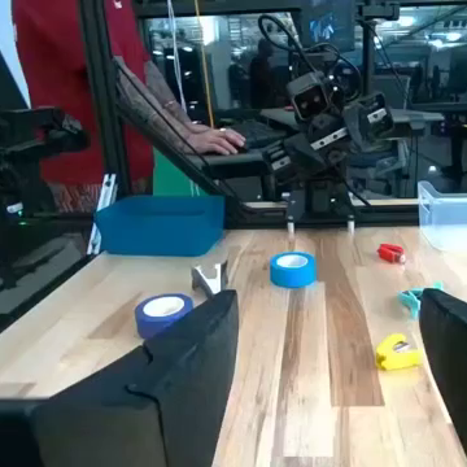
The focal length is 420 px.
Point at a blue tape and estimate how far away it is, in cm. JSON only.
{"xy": [292, 265], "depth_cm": 58.1}
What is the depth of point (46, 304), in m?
0.525
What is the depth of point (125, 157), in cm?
75.0
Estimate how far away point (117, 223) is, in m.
0.654
